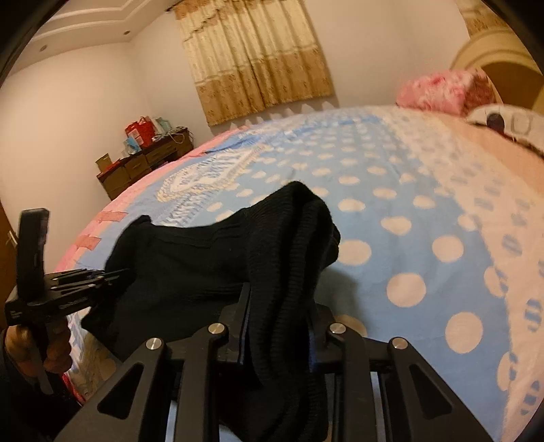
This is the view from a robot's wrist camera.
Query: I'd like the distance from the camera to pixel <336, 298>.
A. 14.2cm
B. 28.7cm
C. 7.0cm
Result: A. 14.2cm
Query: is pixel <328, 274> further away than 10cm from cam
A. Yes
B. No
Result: A. Yes
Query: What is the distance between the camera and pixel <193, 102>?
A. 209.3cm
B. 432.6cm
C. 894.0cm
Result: A. 209.3cm
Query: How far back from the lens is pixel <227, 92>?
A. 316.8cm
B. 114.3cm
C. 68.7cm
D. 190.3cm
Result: D. 190.3cm
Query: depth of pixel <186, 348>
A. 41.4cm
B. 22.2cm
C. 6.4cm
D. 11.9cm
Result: C. 6.4cm
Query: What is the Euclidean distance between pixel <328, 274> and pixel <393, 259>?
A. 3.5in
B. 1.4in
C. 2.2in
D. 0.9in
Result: C. 2.2in
